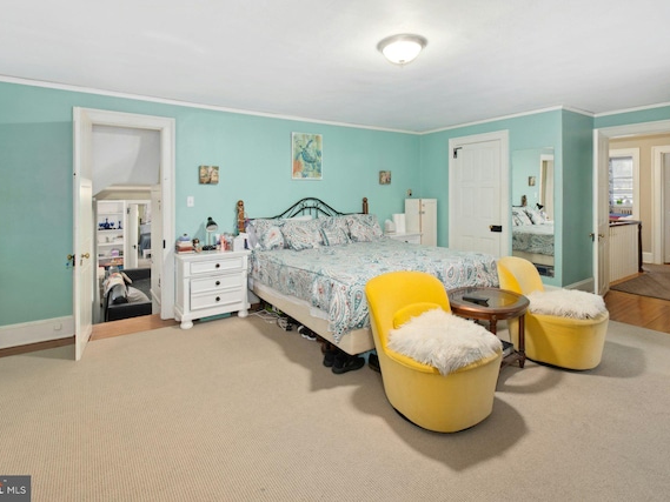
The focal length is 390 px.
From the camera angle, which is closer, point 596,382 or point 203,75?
point 596,382

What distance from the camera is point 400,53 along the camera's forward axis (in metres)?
2.84

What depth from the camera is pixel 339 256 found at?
415 centimetres

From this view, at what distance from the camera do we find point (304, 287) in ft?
11.6

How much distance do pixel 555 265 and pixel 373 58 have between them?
12.2ft

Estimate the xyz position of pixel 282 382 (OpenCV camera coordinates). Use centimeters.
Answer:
(-41, 101, 295)

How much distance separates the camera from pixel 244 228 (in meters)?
4.92

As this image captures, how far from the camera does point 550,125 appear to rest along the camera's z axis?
501cm

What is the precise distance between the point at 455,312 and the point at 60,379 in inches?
123

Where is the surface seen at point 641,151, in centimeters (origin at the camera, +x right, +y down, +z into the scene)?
(611, -200, 788)

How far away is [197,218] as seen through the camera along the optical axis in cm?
468

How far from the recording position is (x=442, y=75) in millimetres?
3655

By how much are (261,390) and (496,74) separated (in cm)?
347

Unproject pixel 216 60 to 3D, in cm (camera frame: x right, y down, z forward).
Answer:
(-99, -159, 321)

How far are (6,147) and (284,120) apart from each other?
303 cm

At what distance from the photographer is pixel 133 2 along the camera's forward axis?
2281 millimetres

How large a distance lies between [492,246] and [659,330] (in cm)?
220

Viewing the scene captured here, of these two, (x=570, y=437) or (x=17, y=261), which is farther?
(x=17, y=261)

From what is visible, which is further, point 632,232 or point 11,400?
point 632,232

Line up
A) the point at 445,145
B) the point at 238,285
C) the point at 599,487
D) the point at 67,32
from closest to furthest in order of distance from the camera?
the point at 599,487 → the point at 67,32 → the point at 238,285 → the point at 445,145

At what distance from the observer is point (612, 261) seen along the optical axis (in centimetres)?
640

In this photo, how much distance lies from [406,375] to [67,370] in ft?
9.08

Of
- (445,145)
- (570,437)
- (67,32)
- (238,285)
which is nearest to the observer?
(570,437)
